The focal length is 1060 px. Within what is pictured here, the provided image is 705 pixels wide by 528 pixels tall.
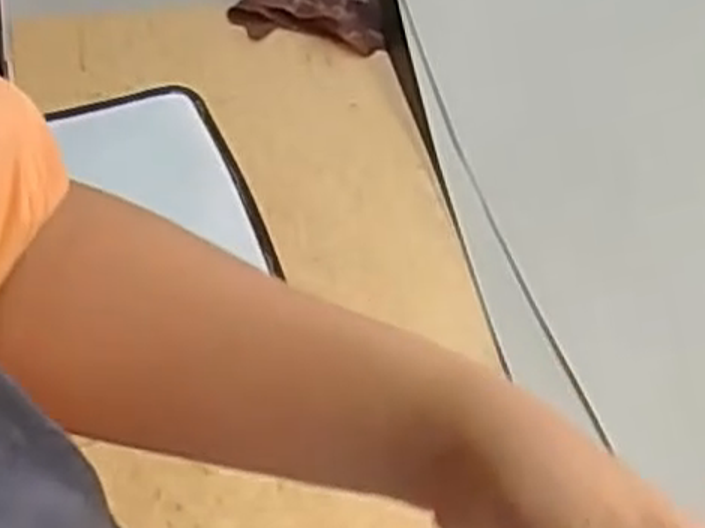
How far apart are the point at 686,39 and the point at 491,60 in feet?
0.561

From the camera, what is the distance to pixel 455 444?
0.319 m

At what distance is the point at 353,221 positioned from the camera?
749mm

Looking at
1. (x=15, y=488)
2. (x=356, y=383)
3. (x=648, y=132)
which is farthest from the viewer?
(x=648, y=132)

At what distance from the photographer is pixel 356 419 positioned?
0.338 m

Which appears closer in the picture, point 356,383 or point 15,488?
point 15,488

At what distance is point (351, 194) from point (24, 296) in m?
0.425

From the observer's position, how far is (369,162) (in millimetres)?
768

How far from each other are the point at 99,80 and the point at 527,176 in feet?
1.263

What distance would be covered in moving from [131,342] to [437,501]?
0.365 feet

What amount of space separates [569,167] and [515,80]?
0.339 ft

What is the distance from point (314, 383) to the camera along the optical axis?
1.116 feet

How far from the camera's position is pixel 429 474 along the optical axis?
33.4 cm

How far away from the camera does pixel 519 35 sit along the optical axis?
94.2cm

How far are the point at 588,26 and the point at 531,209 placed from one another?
0.549 feet

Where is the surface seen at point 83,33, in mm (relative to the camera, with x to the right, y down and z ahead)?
(-207, -177, 801)

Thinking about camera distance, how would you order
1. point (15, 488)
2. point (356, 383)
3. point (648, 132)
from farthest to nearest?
1. point (648, 132)
2. point (356, 383)
3. point (15, 488)

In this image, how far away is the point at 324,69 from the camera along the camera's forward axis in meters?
0.818

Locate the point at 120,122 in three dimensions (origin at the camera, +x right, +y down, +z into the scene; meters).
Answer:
(-0.172, -0.106, 0.779)

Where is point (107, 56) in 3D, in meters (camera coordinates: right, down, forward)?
(-0.189, -0.160, 0.802)

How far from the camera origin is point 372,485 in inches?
14.08
